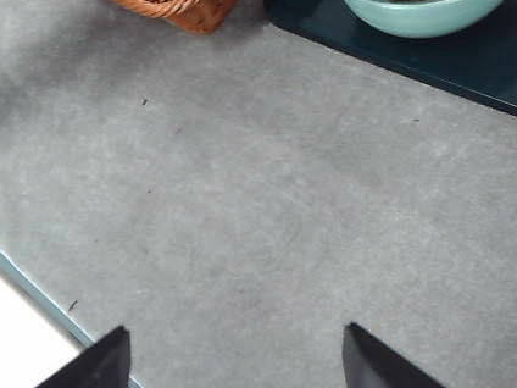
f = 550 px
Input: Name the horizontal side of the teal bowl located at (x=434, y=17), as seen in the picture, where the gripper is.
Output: left
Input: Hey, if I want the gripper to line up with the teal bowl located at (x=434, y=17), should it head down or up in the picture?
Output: up
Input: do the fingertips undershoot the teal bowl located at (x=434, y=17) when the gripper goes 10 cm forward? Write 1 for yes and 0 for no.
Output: 1
